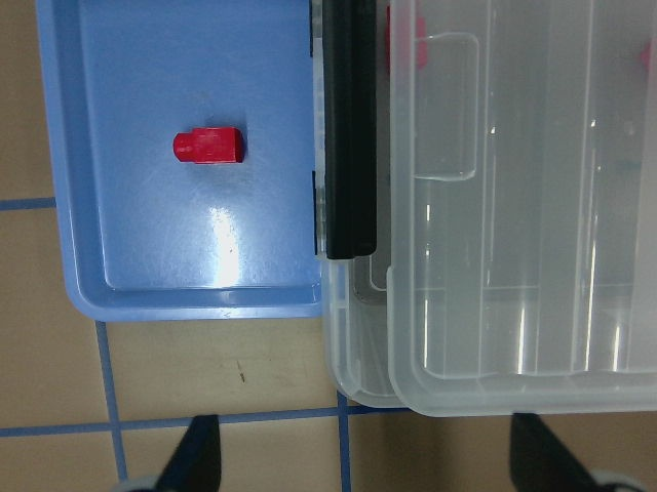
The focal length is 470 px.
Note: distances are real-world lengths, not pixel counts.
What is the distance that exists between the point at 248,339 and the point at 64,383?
0.198 m

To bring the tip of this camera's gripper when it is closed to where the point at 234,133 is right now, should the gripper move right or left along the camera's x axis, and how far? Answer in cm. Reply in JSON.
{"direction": "left", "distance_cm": 10.0}

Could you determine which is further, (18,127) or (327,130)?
(18,127)

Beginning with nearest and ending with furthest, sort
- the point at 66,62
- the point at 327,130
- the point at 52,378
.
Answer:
1. the point at 327,130
2. the point at 66,62
3. the point at 52,378

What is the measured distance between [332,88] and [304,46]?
0.185 meters

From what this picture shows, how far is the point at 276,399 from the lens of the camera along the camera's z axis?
497mm

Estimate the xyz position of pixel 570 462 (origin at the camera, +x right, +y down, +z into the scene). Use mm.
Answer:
(57, 53, 114)

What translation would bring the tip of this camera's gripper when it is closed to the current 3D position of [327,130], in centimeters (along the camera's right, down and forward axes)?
(-1.5, -12.8, 12.6)

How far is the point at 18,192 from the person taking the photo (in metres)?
0.457

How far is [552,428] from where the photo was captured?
508 millimetres

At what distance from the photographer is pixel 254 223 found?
0.465 m

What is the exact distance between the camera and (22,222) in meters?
0.461

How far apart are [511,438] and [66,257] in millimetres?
425

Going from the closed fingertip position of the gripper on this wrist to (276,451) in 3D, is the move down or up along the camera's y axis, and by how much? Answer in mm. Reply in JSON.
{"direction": "down", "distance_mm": 162}

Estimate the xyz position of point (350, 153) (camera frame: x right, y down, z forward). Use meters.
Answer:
(0.011, -0.056, 0.289)

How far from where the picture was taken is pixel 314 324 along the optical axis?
48.3 cm

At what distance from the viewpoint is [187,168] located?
45.6 cm

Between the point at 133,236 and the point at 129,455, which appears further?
the point at 129,455

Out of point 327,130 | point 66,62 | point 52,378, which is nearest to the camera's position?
point 327,130

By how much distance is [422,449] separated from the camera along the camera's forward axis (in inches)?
20.05

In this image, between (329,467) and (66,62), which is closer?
(66,62)

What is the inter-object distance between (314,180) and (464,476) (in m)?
0.393

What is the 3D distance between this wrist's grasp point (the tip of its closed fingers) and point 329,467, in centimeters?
39.4

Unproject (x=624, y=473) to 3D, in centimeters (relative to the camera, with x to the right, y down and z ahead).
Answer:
(32.0, 25.0, 51.8)

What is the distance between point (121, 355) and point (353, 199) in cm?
32.9

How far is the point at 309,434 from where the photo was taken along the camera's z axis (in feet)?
1.652

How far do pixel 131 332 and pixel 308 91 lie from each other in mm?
297
